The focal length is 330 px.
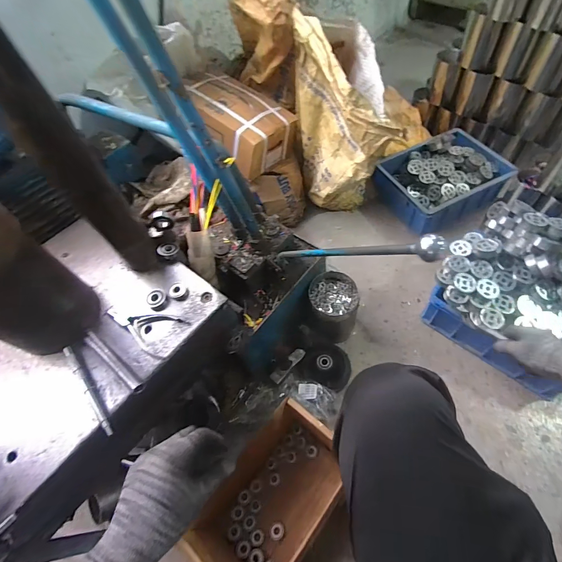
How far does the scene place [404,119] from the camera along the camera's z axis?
4.118 ft

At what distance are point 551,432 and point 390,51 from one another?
2.322 meters

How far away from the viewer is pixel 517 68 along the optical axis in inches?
40.66

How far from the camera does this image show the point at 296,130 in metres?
1.110

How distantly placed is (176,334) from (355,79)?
0.908 metres

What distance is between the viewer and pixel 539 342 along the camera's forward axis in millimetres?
513

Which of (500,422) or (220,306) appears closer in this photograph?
(220,306)

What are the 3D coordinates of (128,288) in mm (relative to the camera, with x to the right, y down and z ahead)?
(-270, 11, 630)

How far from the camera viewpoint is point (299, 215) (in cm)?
122.4

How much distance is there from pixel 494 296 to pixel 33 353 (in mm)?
906

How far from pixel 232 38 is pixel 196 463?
4.587 ft

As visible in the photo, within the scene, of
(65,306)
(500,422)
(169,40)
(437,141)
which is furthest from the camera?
(437,141)

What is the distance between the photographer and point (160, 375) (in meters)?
0.558

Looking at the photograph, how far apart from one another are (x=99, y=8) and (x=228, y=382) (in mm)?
716

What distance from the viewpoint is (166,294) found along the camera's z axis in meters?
0.593

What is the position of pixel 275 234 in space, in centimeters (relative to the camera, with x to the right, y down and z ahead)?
(-0.8, -10.9, 75.7)

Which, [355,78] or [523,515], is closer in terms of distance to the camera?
[523,515]

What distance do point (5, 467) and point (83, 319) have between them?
0.208 m

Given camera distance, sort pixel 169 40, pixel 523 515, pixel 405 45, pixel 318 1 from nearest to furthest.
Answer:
pixel 523 515 < pixel 169 40 < pixel 318 1 < pixel 405 45

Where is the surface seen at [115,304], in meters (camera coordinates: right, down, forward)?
(-0.280, 0.039, 0.606)

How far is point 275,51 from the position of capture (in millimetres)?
949

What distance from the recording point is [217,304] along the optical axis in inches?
22.92

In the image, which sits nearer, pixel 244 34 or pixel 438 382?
pixel 438 382
